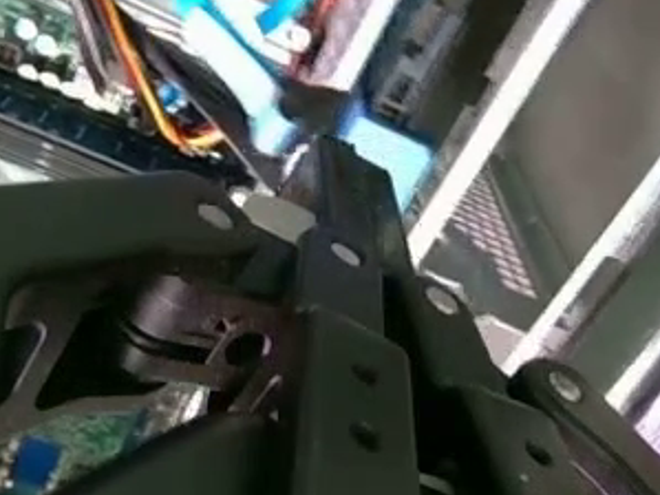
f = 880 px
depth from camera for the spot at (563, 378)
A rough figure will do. 0.13 m
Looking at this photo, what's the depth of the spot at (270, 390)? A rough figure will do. 0.10 m
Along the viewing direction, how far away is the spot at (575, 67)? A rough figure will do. 0.34 m
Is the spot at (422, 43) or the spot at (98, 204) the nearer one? the spot at (98, 204)
